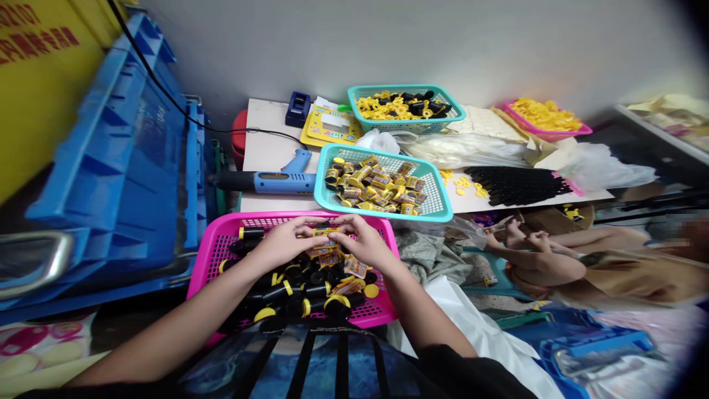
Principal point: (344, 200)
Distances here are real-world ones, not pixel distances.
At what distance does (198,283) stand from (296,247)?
0.584 feet

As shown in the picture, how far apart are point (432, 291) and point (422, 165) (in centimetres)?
53.2

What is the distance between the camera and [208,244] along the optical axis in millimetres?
298

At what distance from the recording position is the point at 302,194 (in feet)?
1.387

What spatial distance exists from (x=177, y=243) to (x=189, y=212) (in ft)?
0.272

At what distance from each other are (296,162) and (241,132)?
23.4cm

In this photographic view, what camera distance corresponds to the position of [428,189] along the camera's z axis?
1.715 feet

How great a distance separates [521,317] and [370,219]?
3.154 feet

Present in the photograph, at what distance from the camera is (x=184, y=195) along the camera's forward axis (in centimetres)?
38.5

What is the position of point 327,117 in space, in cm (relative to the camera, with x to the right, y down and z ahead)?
(-5.7, -37.4, 58.6)

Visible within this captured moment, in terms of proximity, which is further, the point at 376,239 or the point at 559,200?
the point at 559,200

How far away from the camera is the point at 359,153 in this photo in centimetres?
50.0

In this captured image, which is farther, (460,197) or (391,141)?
(460,197)

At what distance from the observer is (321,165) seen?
1.373 ft

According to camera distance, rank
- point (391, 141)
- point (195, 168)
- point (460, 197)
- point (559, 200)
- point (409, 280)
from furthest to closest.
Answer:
point (559, 200) → point (460, 197) → point (391, 141) → point (195, 168) → point (409, 280)

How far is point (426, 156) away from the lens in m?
0.609

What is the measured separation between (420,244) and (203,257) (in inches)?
25.00

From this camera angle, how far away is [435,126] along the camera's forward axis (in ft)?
1.914

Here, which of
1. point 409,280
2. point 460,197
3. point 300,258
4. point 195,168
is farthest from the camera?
point 460,197

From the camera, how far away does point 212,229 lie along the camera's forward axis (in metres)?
0.308

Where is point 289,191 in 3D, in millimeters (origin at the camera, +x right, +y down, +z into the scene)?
(-129, -31, 411)

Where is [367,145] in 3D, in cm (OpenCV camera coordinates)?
(7.0, -22.3, 52.0)

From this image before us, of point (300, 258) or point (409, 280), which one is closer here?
point (409, 280)
